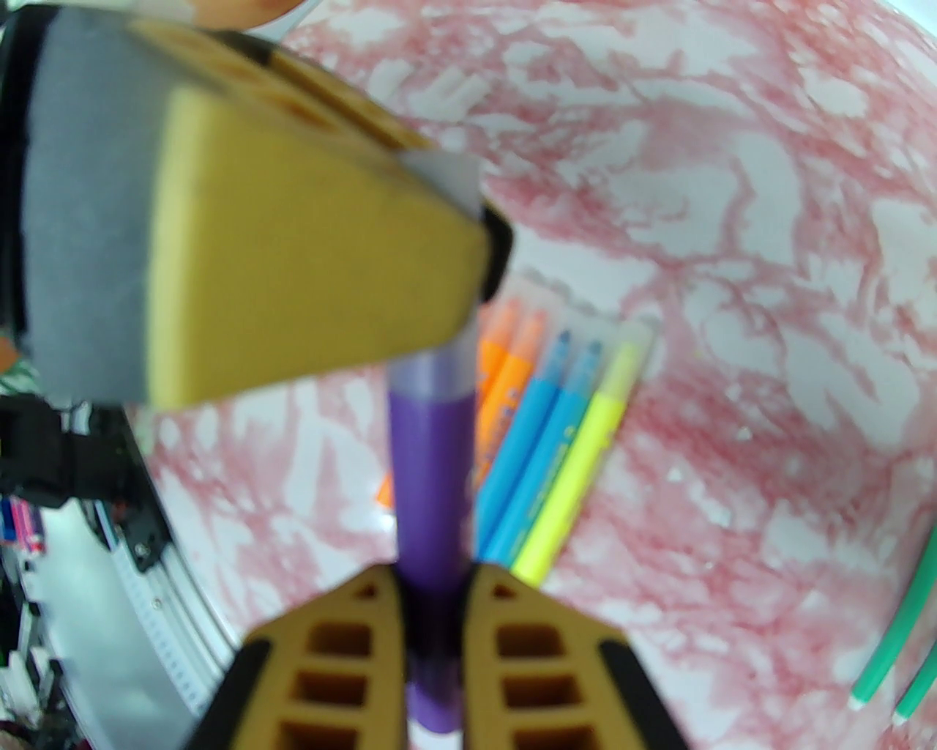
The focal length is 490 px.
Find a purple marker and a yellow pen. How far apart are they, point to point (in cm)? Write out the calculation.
Purple marker: at (430, 387), depth ~ 7.2 cm
Yellow pen: at (558, 516), depth ~ 19.8 cm
Offset across the image ~ 8.3 cm
Depth offset = 19.8 - 7.2 = 12.6 cm
Distance = sqrt(offset across the image**2 + depth offset**2) = sqrt(8.3**2 + 12.6**2) = 15.1 cm
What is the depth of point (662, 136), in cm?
22.5
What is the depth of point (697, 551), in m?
0.178
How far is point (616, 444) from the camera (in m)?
0.206
